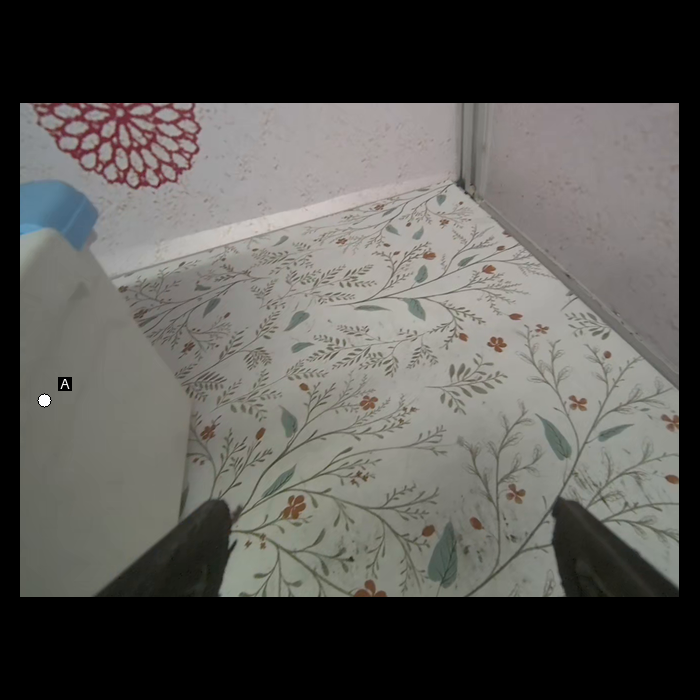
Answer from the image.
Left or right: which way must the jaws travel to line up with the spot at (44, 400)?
left
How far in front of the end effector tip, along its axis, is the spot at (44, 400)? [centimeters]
6.2 centimeters
